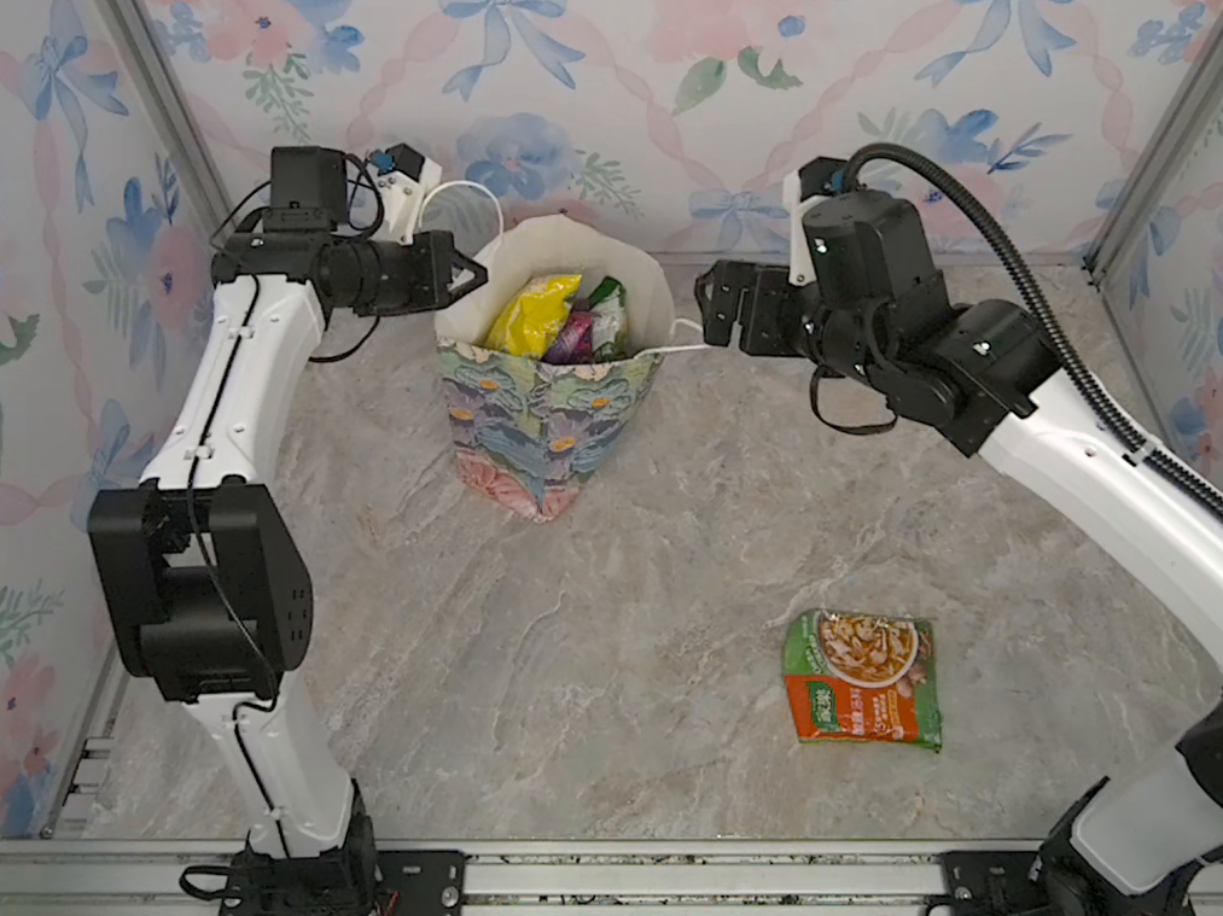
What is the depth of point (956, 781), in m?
0.820
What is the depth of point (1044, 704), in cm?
86.1
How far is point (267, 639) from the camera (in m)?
0.503
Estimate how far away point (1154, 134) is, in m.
1.104
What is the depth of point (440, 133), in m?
1.116
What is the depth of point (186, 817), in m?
0.799
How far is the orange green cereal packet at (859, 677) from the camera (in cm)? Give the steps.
Actual span ≈ 14.7 cm
Endpoints: (781, 672), (937, 682)
Apparent span = sqrt((937 - 781)^2 + (682 - 672)^2) = 156 px
Focal length ≈ 900 px
Distance from the camera = focal length * actual span / apparent span = 900 * 14.7 / 156 = 84.8 cm
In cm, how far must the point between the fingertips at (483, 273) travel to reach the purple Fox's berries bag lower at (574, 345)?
11.3
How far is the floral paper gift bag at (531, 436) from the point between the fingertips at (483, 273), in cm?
16.5
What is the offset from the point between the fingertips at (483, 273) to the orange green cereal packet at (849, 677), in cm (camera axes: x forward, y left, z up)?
-0.6, -35.3, -38.9
